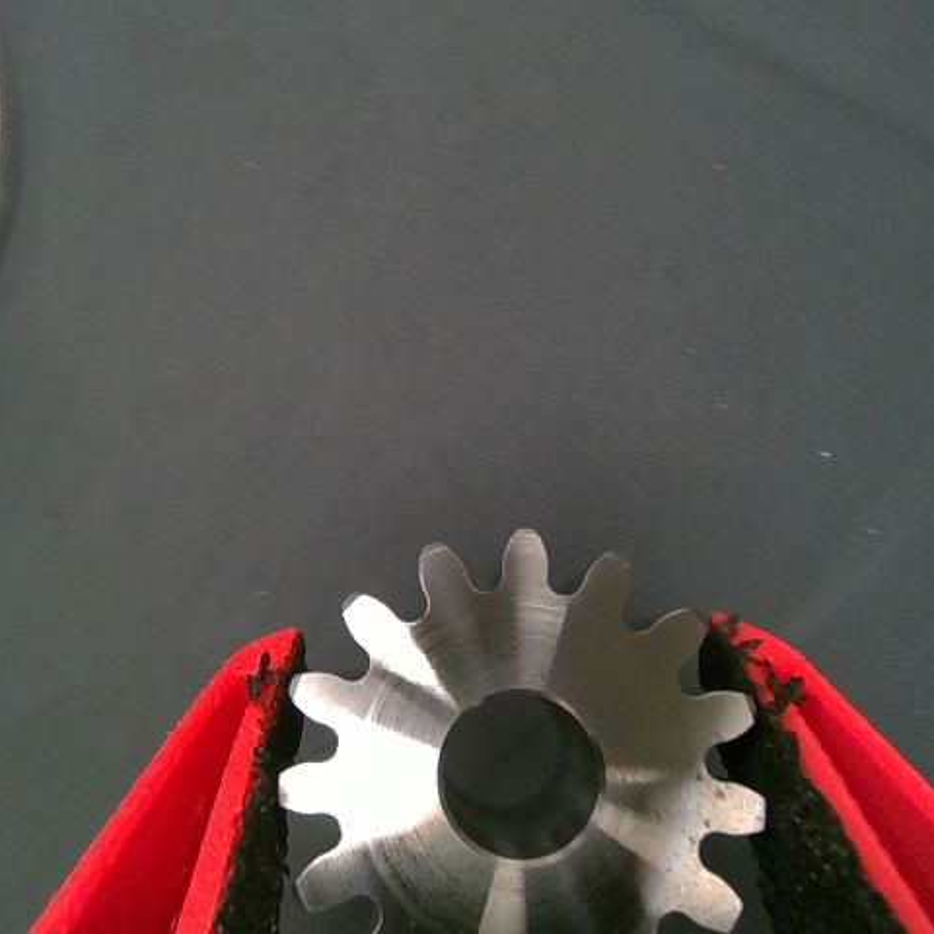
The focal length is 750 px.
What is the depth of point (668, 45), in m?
0.166
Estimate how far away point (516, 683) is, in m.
0.076
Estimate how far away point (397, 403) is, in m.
0.161
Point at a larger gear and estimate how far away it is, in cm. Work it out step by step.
Location: (518, 781)
Edge pixels: (335, 731), (742, 731)
Span in the image = 742 - 335 = 407 px
True span ≈ 4.1 cm
Distance = focal length · true span / span in the image = 750 · 4.1 / 407 = 7.6 cm
